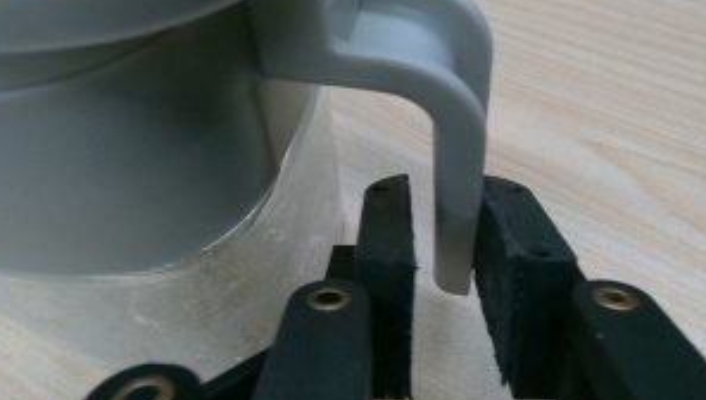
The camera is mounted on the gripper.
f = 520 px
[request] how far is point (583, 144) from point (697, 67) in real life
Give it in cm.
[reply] 7.0 cm
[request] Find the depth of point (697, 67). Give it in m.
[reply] 0.195 m
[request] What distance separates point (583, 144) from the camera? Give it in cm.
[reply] 17.5 cm
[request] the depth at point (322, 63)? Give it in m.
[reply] 0.069 m
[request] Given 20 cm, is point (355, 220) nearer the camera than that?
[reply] yes
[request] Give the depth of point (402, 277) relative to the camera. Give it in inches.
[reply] 3.0 in
